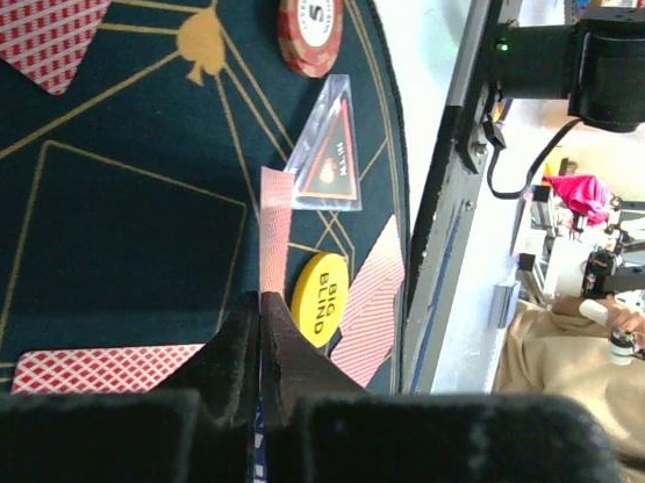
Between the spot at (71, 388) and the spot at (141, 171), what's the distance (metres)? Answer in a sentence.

A straight line from the spot at (71, 388) to the spot at (141, 171) would be 0.069 m long.

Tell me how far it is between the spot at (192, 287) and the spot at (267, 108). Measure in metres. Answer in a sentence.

distance from the spot at (192, 287) to the spot at (267, 108) is roughly 0.077 m

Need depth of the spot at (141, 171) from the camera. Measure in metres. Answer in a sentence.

From the viewpoint of this photo, the spot at (141, 171) is 0.149 m away.

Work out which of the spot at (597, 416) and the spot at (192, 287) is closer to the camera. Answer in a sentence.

Comparing the spot at (597, 416) and the spot at (192, 287), the smaller distance from the camera belongs to the spot at (192, 287).

